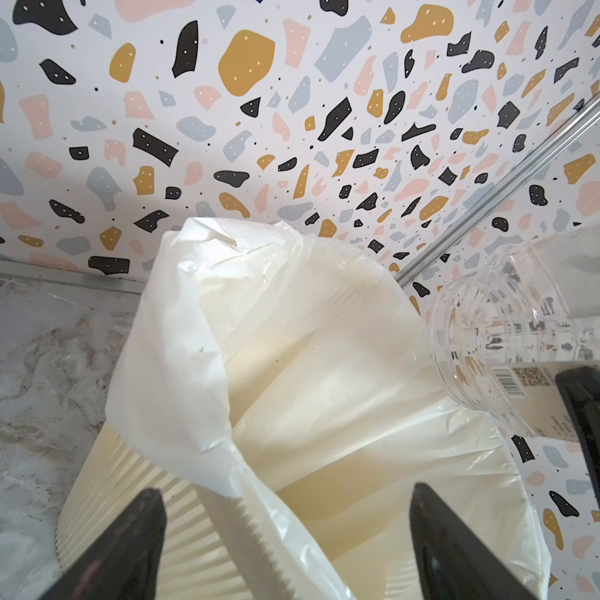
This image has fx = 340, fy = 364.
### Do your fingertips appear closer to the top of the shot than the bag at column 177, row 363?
no

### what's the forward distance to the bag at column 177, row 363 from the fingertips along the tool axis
37 mm

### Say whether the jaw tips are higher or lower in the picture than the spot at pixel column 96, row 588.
higher

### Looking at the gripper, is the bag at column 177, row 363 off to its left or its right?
left

